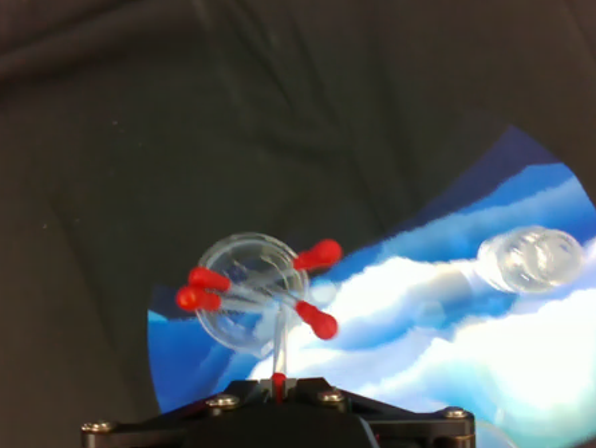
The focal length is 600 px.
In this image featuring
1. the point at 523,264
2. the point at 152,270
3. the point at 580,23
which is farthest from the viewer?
the point at 580,23

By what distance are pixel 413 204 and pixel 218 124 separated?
16.3 cm

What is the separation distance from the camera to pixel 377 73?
1.575 feet

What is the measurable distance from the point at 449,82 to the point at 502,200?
0.334 ft

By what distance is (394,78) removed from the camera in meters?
0.481

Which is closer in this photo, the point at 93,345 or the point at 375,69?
the point at 93,345

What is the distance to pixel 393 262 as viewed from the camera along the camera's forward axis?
0.467 m

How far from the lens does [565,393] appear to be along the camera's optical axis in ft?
1.530

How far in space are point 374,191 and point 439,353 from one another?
5.26 inches

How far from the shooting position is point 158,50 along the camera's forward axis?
46.7 centimetres

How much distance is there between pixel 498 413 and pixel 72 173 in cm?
37.1

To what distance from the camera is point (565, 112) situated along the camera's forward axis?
48.7 cm

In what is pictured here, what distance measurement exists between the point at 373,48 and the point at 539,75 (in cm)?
13.4

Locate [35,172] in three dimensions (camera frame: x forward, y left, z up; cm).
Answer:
(45.6, 19.9, 3.9)

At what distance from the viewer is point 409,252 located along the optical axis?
1.538 feet

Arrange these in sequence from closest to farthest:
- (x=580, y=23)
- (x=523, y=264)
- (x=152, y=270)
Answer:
(x=523, y=264) < (x=152, y=270) < (x=580, y=23)

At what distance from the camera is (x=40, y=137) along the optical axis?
1.506 ft

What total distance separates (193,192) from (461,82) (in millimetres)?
228

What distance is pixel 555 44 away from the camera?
19.37 inches

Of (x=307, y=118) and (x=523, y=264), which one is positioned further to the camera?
(x=307, y=118)

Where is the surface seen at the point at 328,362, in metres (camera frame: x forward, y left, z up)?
(0.457, -0.023, -0.105)

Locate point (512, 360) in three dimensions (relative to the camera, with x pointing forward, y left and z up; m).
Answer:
(0.466, -0.163, -0.104)

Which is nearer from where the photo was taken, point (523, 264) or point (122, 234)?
point (523, 264)
